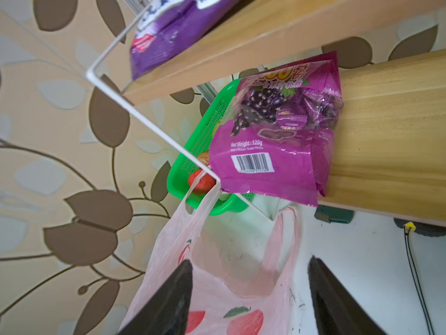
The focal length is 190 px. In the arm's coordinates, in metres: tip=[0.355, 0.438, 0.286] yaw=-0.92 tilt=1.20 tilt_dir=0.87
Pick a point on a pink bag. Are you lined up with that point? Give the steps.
Pink bag: pixel (222, 289)
Where the gripper would land, going straight down: (311, 293)
Error right in the picture ≈ -0.143 m
Error up in the picture ≈ 0.017 m
Picture right, in the arm's axes = (cos(yaw), sin(yaw)) = (cos(-0.92), sin(-0.92)) = (0.606, -0.796)
Picture up, in the arm's axes = (-sin(yaw), cos(yaw)) = (0.796, 0.606)
Move = error right × picture right + error up × picture up = -0.143 × (0.606, -0.796) + 0.017 × (0.796, 0.606) = (-0.073, 0.124) m
New position = tip + move = (0.355, 0.438) + (-0.073, 0.124) = (0.282, 0.562) m
Distance to move = √((-0.073)² + 0.124²) = 0.144 m
Lined up (within 0.02 m)? 0.144 ≥ 0.02, so no
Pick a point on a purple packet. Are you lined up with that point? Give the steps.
Purple packet: pixel (275, 151)
Where the gripper would land, going straight down: (311, 293)
Error right in the picture ≈ 0.008 m, after correcting for the viewing angle (in raw pixels, the point is left of the landing spot)
Error up in the picture ≈ 0.102 m
Picture right, in the arm's axes = (cos(yaw), sin(yaw)) = (cos(-0.92), sin(-0.92)) = (0.606, -0.796)
Picture up, in the arm's axes = (-sin(yaw), cos(yaw)) = (0.796, 0.606)
Move = error right × picture right + error up × picture up = 0.008 × (0.606, -0.796) + 0.102 × (0.796, 0.606) = (0.086, 0.055) m
New position = tip + move = (0.355, 0.438) + (0.086, 0.055) = (0.441, 0.493) m
Distance to move = √(0.086² + 0.055²) = 0.102 m
Lined up (within 0.02 m)? 0.102 ≥ 0.02, so no
